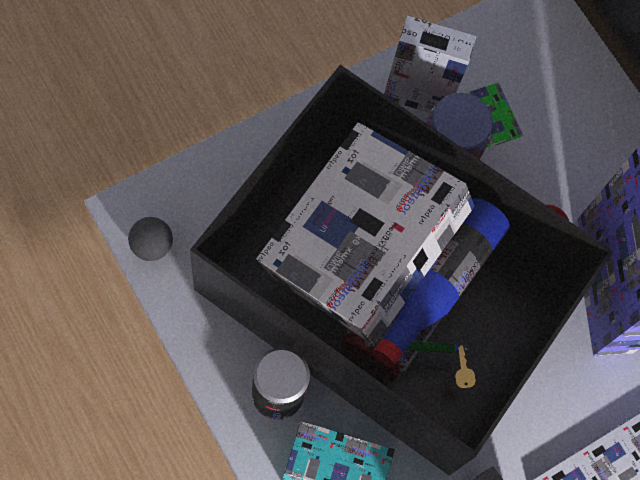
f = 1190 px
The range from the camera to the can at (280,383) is five feet.
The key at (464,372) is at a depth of five feet.
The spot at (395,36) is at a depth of nine feet.
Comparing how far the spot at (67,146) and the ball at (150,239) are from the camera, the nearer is the ball at (150,239).
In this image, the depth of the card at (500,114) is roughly five feet.
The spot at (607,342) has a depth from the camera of five feet.
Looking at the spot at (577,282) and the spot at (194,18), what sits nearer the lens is the spot at (577,282).
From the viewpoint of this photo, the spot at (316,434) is five feet away.
